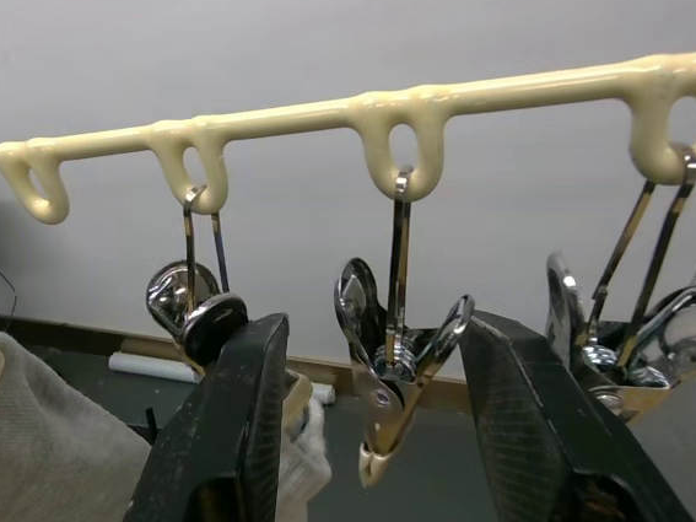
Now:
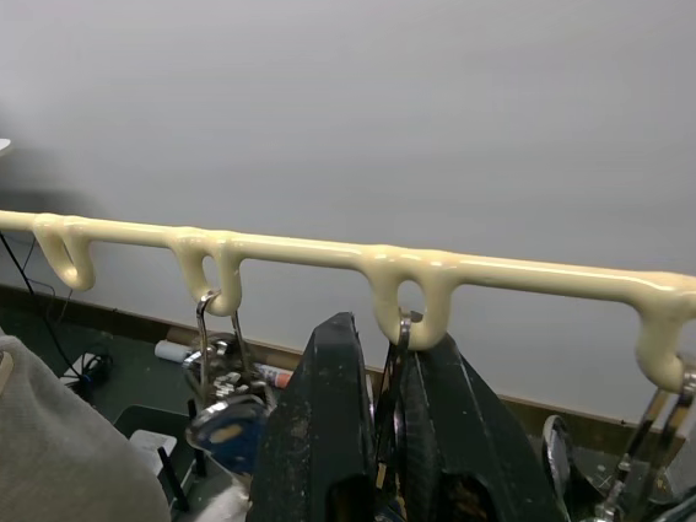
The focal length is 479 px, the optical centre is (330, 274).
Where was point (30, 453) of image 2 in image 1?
moved
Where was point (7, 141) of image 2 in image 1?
out of view
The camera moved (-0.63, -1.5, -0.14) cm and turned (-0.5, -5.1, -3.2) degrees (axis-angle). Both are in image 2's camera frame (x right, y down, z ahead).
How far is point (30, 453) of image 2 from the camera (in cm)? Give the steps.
Same point in image 1: it moved, so can't triangulate
Depth by eye ~ 16.4 cm
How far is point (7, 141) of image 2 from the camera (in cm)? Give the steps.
Same point in image 1: out of view, so can't triangulate
Depth by eye ~ 93.4 cm
